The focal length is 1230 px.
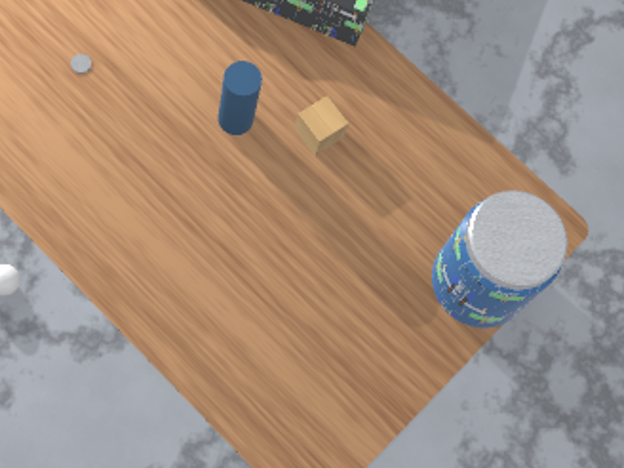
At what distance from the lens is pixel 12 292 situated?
0.981 m

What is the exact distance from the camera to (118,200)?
3.385ft

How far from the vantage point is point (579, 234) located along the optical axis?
107.8 centimetres

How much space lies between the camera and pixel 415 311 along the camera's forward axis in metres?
1.035
